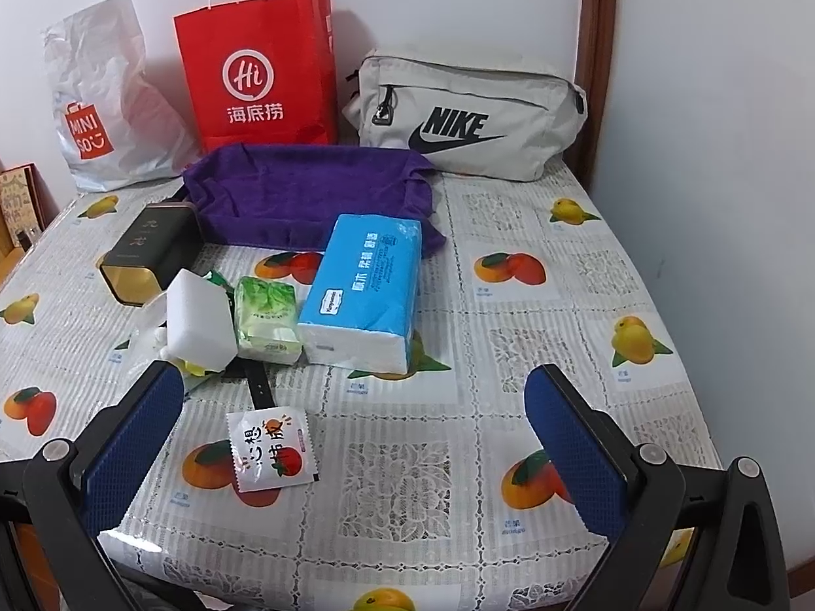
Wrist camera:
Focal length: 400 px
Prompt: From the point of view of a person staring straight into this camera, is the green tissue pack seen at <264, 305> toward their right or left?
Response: right

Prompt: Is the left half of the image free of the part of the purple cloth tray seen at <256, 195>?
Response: no

